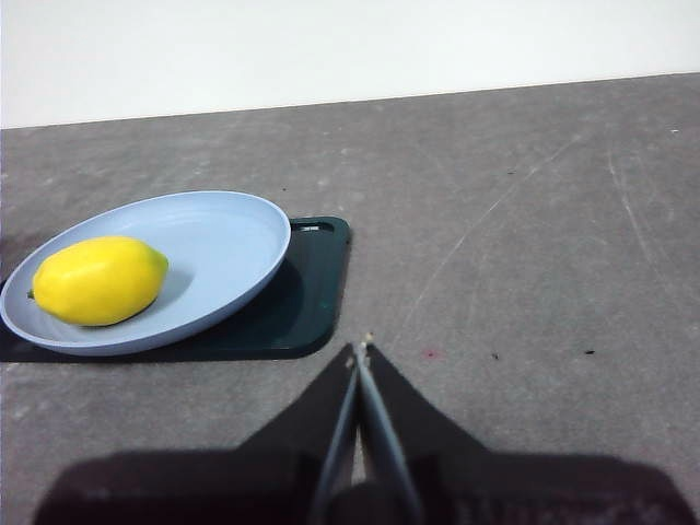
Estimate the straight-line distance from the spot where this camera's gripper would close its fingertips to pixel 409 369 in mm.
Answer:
168

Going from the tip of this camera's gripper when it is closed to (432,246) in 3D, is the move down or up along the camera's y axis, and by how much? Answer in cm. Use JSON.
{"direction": "up", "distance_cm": 4.1}

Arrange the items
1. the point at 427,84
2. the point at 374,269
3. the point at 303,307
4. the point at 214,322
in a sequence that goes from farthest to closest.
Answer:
the point at 427,84, the point at 374,269, the point at 303,307, the point at 214,322

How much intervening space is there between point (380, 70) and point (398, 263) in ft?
1.43

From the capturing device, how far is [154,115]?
0.77 m

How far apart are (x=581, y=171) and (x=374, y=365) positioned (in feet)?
1.41

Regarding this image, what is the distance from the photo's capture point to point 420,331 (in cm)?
31.1

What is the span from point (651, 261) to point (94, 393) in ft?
1.22

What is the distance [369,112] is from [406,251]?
361 mm

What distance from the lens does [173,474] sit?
0.06 metres

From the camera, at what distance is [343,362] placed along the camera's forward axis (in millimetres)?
115

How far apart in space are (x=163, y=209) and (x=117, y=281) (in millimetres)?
139

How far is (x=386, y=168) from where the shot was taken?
52.5cm

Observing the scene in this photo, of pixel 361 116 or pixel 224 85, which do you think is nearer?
pixel 361 116

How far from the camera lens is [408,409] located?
0.09 m

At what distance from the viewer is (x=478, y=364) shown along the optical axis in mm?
283

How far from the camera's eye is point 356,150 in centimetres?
57.5

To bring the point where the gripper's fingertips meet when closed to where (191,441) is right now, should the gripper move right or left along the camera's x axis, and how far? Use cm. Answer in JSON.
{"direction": "left", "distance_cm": 8.8}

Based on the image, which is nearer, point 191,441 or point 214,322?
point 191,441

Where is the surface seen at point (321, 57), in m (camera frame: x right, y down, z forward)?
(-0.054, -0.292, 0.709)

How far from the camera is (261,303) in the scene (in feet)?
1.12

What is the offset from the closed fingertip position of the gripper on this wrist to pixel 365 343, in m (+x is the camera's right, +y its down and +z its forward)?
(0.003, 0.019, 0.167)

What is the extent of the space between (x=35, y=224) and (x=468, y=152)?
451mm

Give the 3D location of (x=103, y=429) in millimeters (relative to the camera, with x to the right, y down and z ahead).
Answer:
(-139, 92, 271)

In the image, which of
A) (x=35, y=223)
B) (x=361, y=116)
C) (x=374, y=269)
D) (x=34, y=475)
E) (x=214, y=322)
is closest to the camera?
(x=34, y=475)

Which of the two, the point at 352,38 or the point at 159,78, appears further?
the point at 159,78

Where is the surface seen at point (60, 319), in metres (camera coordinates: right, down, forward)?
(-0.188, 0.037, 0.313)
